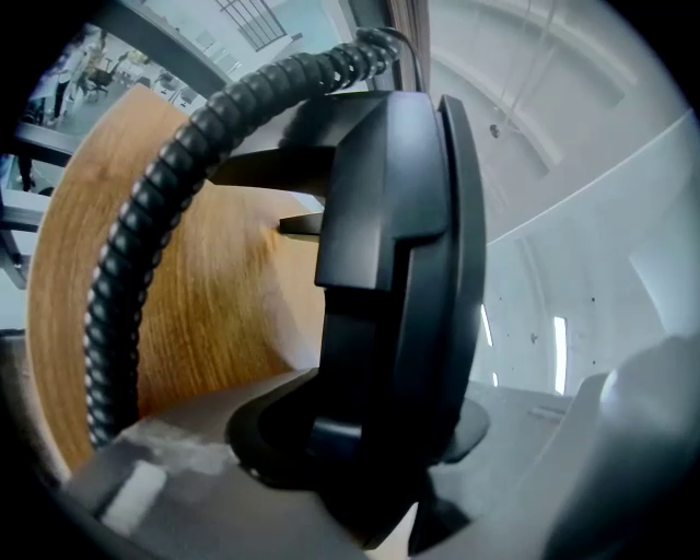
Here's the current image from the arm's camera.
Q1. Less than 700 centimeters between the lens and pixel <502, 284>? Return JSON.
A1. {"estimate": true}

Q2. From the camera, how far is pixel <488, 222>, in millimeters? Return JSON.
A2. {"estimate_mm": 2904}

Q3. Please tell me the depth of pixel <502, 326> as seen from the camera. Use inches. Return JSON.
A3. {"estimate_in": 134.9}

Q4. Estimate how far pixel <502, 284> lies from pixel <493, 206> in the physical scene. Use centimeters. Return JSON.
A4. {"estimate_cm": 188.7}

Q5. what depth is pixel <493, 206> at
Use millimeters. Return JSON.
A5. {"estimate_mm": 2587}

